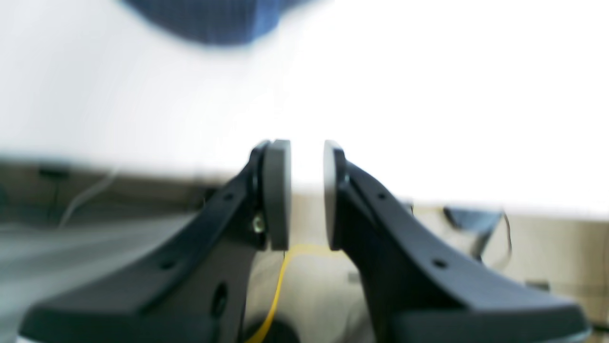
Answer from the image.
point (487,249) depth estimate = 0.90 meters
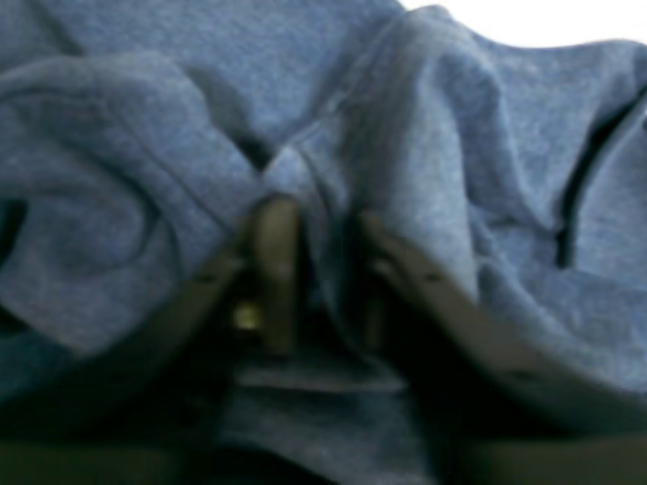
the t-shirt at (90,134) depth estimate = 0.11 meters
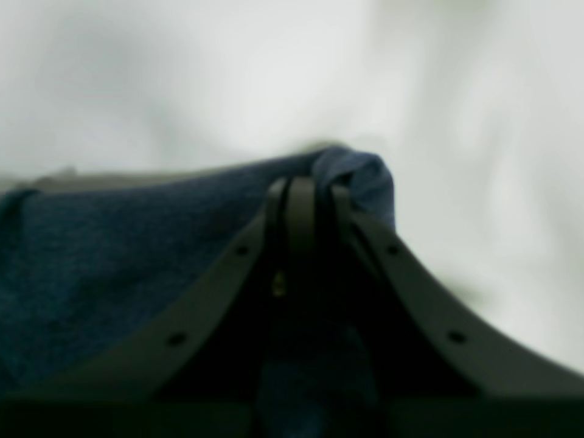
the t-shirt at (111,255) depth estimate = 0.12 meters
